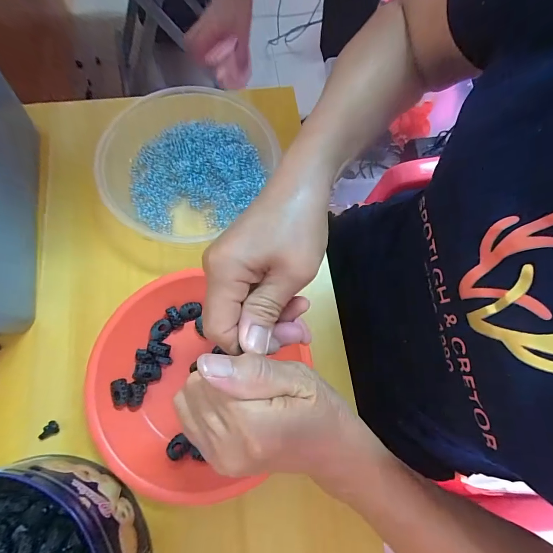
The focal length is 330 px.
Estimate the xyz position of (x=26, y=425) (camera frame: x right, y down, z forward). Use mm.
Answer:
(-225, 134, 296)

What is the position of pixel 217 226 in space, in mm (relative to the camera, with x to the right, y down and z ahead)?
(-65, -56, 364)

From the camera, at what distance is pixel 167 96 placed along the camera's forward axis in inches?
14.55

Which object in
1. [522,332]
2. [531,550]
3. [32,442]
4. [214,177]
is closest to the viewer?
[522,332]

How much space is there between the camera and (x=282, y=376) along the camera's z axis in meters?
0.186

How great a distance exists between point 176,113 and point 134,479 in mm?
370

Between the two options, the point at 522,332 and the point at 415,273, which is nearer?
the point at 522,332

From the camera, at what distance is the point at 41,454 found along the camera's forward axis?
0.290m

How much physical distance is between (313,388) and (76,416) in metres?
0.249

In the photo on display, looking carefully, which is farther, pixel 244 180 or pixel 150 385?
pixel 244 180

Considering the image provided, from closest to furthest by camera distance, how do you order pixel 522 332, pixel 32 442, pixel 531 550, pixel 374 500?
1. pixel 522 332
2. pixel 374 500
3. pixel 531 550
4. pixel 32 442

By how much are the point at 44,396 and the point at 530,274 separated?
1.285ft

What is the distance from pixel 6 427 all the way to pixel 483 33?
1.640ft

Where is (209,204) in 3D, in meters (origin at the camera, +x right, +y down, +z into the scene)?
(-0.075, -0.081, 0.367)

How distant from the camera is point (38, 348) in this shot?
0.321 metres

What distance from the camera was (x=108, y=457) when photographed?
0.275 m

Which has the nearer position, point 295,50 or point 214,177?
point 214,177

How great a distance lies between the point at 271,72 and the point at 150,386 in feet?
4.006

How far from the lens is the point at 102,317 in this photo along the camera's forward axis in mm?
342

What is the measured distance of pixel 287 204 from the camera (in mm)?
195

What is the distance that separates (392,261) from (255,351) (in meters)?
0.255

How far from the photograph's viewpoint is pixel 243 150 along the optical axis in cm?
37.6

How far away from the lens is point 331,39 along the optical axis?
0.777m
